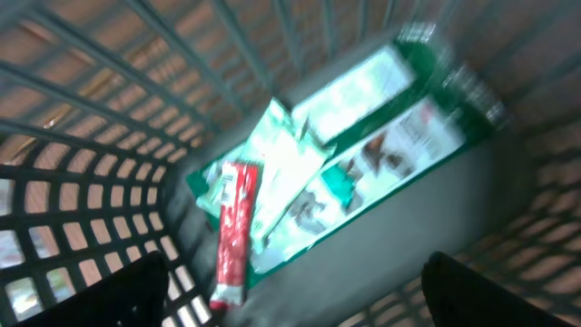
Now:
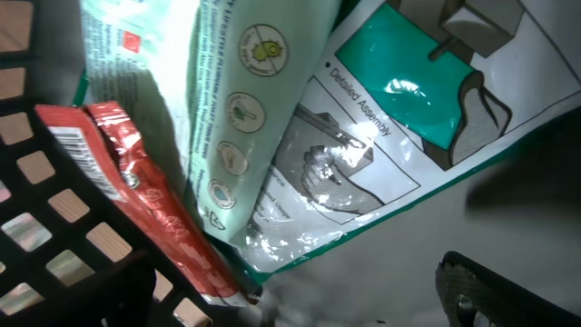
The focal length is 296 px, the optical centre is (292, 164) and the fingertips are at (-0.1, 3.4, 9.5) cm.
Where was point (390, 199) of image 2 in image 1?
[328, 226]
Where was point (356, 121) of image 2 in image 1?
[321, 196]
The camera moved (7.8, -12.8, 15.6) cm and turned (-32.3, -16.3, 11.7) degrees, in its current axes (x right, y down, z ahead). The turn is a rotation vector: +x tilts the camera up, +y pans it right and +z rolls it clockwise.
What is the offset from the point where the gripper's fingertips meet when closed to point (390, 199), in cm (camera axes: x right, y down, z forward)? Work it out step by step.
Match in image 1: (328, 226)
Lens distortion: small
Corrected for the turn = (328, 226) rotated by (32.3, 16.3, -11.7) degrees = (421, 31)
Parallax in y = 31 - 199 = -168 px
Pixels from centre = 31 - 164 = -133 px
Depth = (focal length × move down - pixels from centre × move ahead) / parallax = (296 × (-12.8) - (-133) × 15.6) / (-168) = (-3788.8 - (-2074.8)) / (-168) = -1714 / (-168) = 10.2 cm
Right of the camera = (x - centre x) × depth / focal length = (390 - 292) × 10.2 / 296 = 3.4 cm
Down from the camera = (y - centre y) × depth / focal length = (199 - 164) × 10.2 / 296 = 1.2 cm
From the fingertips = (right, down, depth) - fingertips = (3.4, 1.2, 10.2) - (-0.1, 3.4, 9.5) = (3.5, -2.2, 0.7) cm
If I closed now, would that point be between the fingertips? no
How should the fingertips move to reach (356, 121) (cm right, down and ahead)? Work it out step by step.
Match in image 1: (321, 196)
Lens distortion: small
Corrected for the turn = (321, 196) rotated by (32.3, 16.3, -11.7) degrees = (410, -5)
Parallax in y = -5 - 121 = -126 px
Pixels from centre = -5 - 164 = -169 px
Depth = (focal length × move down - pixels from centre × move ahead) / parallax = (296 × (-12.8) - (-169) × 15.6) / (-126) = (-3788.8 - (-2636.4)) / (-126) = -1152.4 / (-126) = 9.1 cm
Right of the camera = (x - centre x) × depth / focal length = (356 - 292) × 9.1 / 296 = 2.0 cm
Down from the camera = (y - centre y) × depth / focal length = (121 - 164) × 9.1 / 296 = -1.3 cm
From the fingertips = (right, down, depth) - fingertips = (2.0, -1.3, 9.1) - (-0.1, 3.4, 9.5) = (2.1, -4.7, -0.4) cm
If I closed now, would that point be between the fingertips? no
